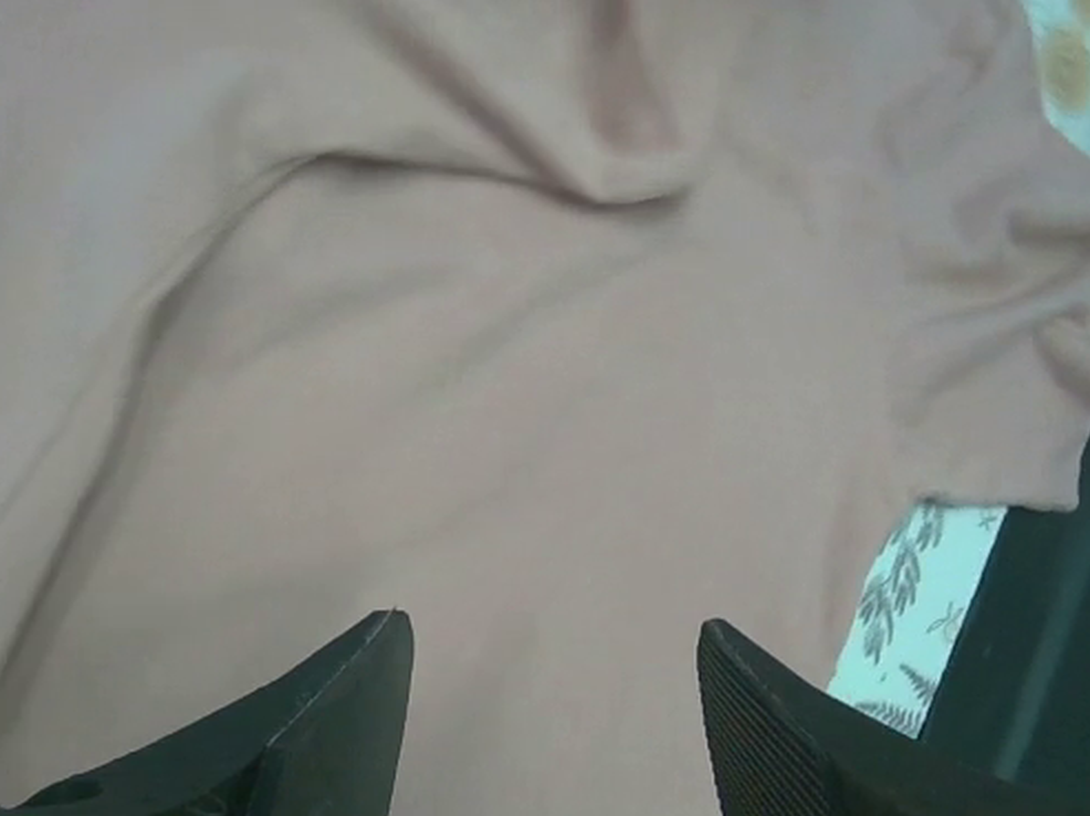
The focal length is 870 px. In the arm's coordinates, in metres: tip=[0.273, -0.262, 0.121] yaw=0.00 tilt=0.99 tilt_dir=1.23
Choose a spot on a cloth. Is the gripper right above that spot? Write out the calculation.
Cloth: pixel (556, 323)
Going straight down, the gripper lands at: (378, 604)
Error right in the image ≈ 0.054 m
Error up in the image ≈ 0.085 m
Image right, in the arm's axes = (cos(yaw), sin(yaw)) = (cos(0.00), sin(0.00)) = (1.000, 0.000)
Image up, in the arm's axes = (-sin(yaw), cos(yaw)) = (0.000, 1.000)
Move = error right * image right + error up * image up = 0.054 * (1.000, 0.000) + 0.085 * (0.000, 1.000) = (0.054, 0.085) m
Target = tip + move = (0.273, -0.262) + (0.054, 0.085) = (0.327, -0.177) m
Length of the move = sqrt(0.054^2 + 0.085^2) = 0.101 m
Lined up (within 0.02 m)? 0.101 >= 0.02, so no
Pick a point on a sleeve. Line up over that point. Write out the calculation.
Sleeve: pixel (1031, 277)
Going straight down, the gripper lands at: (378, 604)
Error right in the image ≈ 0.283 m
Error up in the image ≈ 0.135 m
Image right, in the arm's axes = (cos(yaw), sin(yaw)) = (cos(0.00), sin(0.00)) = (1.000, 0.000)
Image up, in the arm's axes = (-sin(yaw), cos(yaw)) = (0.000, 1.000)
Move = error right * image right + error up * image up = 0.283 * (1.000, 0.000) + 0.135 * (0.000, 1.000) = (0.283, 0.135) m
Target = tip + move = (0.273, -0.262) + (0.283, 0.135) = (0.556, -0.127) m
Length of the move = sqrt(0.283^2 + 0.135^2) = 0.314 m
Lined up already (within 0.02 m)? 0.314 >= 0.02, so no
